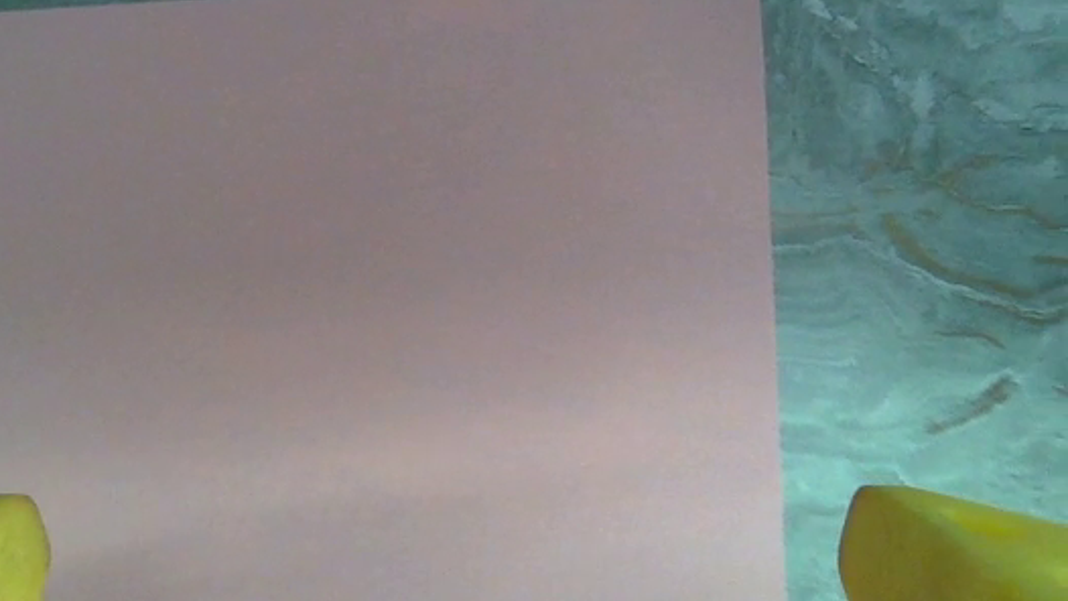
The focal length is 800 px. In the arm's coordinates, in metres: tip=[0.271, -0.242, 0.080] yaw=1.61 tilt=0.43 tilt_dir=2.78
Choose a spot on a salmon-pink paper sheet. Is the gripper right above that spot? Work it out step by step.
Salmon-pink paper sheet: at (352, 311)
Spot straight below the gripper: (379, 397)
Offset right in the image ≈ -0.005 m
Offset up in the image ≈ 0.017 m
Image right, in the arm's axes = (cos(yaw), sin(yaw)) = (cos(1.61), sin(1.61)) = (-0.039, 0.999)
Image up, in the arm's axes = (-sin(yaw), cos(yaw)) = (-0.999, -0.039)
Move = offset right × image right + offset up × image up = -0.005 × (-0.039, 0.999) + 0.017 × (-0.999, -0.039) = (-0.017, -0.006) m
New position = tip + move = (0.271, -0.242) + (-0.017, -0.006) = (0.254, -0.248) m
Length of the move = √((-0.017)² + (-0.006)²) = 0.018 m
Lined up (within 0.02 m)? 0.018 < 0.02, so yes
